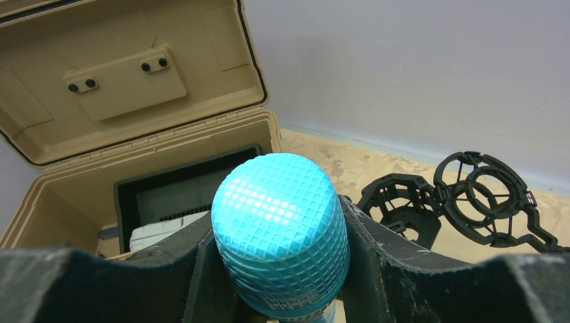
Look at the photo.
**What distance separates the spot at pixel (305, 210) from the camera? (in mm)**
Approximately 79 mm.

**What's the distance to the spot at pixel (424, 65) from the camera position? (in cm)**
Maybe 48.9 cm.

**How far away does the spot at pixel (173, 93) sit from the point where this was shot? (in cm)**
It's 50.0 cm away.

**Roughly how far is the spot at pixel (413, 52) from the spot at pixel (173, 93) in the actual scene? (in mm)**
Around 411 mm.

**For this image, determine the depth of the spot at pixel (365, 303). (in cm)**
8.1 cm, roughly.

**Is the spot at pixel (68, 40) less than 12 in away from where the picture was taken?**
No

